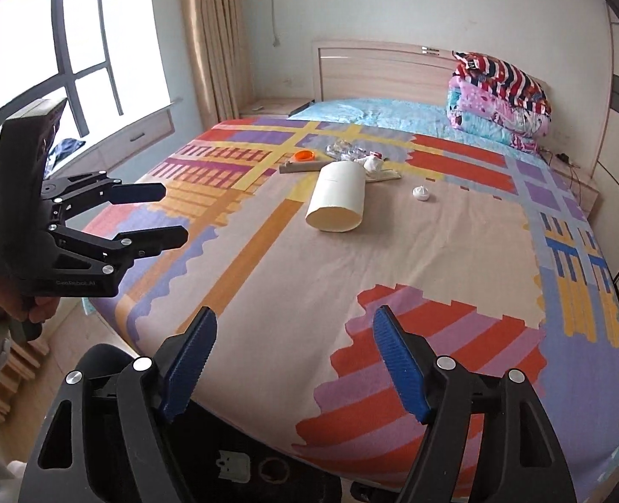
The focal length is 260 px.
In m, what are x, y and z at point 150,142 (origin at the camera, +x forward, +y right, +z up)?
(1.334, -1.003, 0.691)

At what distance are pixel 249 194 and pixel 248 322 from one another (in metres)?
0.19

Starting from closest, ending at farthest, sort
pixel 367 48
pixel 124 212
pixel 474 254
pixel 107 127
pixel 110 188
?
pixel 110 188 < pixel 474 254 < pixel 124 212 < pixel 107 127 < pixel 367 48

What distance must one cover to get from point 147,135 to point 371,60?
1.63 m

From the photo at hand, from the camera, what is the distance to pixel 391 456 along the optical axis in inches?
4.88

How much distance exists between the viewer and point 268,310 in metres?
0.21

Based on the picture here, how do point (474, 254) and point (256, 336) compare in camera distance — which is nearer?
point (256, 336)

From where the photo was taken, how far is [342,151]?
394mm

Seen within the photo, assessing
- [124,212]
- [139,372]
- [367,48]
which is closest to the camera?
[139,372]

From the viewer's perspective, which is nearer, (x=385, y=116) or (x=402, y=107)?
(x=385, y=116)

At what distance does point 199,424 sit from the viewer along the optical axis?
0.30 metres

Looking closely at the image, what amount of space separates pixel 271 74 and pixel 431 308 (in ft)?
7.67

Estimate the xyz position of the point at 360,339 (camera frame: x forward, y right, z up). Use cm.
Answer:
(18.5, 3.8, -6.5)

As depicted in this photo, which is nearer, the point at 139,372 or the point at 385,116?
the point at 139,372

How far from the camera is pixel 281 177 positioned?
0.35 m

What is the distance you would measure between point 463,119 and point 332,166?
4.576ft

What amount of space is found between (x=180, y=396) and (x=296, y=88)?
231.4 centimetres

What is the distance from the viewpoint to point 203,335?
0.10 meters

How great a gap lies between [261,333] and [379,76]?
6.584 feet

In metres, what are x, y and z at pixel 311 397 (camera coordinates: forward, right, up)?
(0.158, 0.002, -0.099)

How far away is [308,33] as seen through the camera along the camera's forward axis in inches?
60.33

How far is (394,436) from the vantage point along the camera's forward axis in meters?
0.13

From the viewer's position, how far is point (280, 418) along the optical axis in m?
0.15
